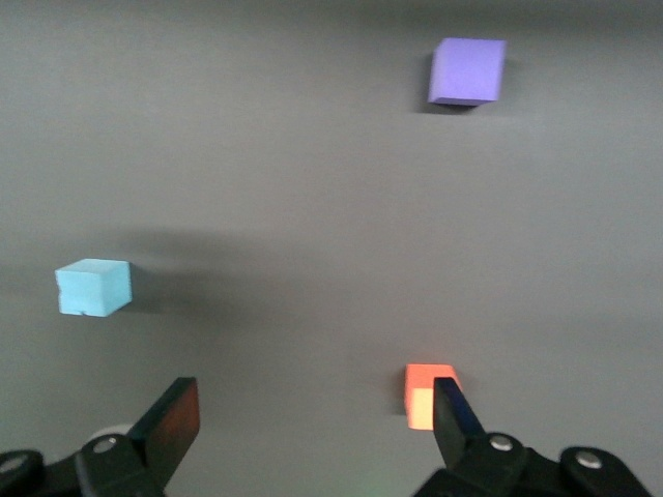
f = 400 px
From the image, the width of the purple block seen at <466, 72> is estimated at 0.075 metres.
